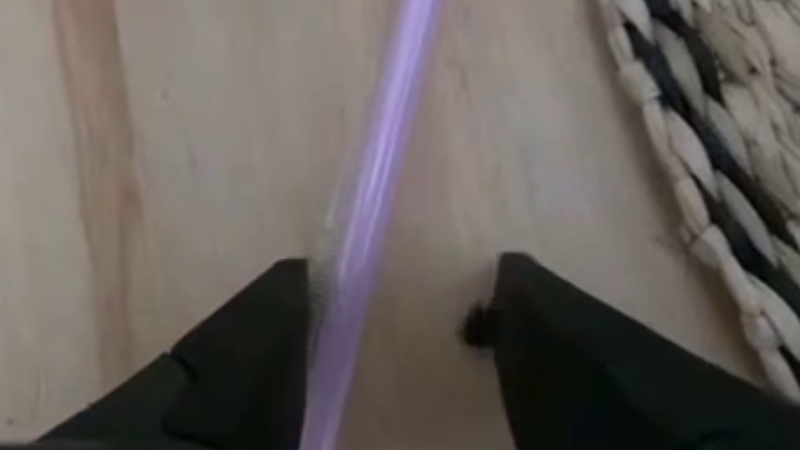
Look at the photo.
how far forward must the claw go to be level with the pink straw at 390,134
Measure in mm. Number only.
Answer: 14
